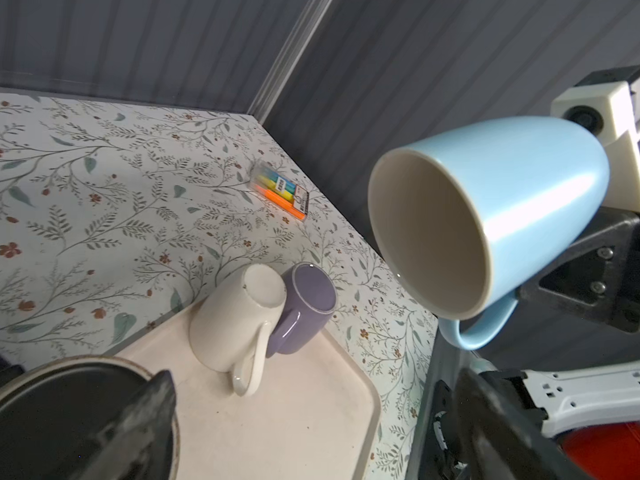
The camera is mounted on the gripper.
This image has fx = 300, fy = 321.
1. Which way must you shift to be aligned with the white mug near (232, 322): left or right?
left
2. Please say distance from gripper finger tip until the purple mug near (305, 313). In centimeters, please. A rough figure will do. Leave out the unit.
27
3. Could you estimate how far the white mug near (232, 322) is from the camera? In centimeters, please. A rough figure will do. Leave out the unit.
30
